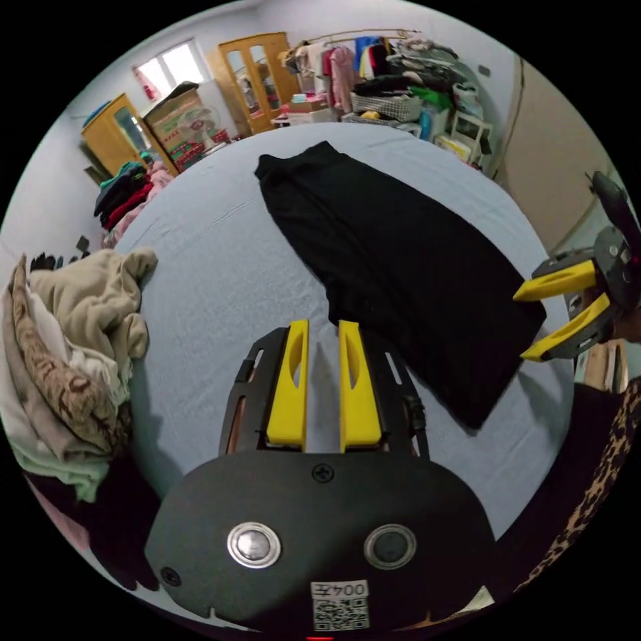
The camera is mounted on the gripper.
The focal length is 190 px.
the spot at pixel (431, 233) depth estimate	20.4 cm
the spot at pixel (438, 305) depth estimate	17.5 cm
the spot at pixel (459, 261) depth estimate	18.6 cm
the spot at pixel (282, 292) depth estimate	22.3 cm
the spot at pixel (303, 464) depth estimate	4.7 cm
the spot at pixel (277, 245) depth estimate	24.8 cm
